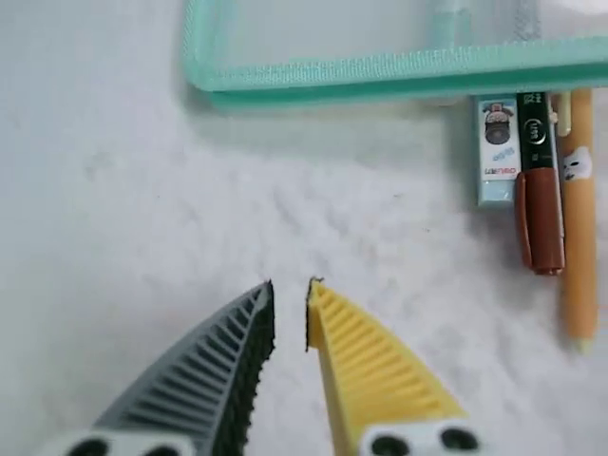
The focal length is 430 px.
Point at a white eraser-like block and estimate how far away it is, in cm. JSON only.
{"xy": [496, 151], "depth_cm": 17.7}
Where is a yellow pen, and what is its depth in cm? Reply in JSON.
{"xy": [579, 237], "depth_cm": 17.2}
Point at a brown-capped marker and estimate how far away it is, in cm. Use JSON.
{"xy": [539, 208], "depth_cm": 16.4}
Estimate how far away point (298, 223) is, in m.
0.201
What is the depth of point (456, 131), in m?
0.197
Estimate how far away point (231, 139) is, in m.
0.217
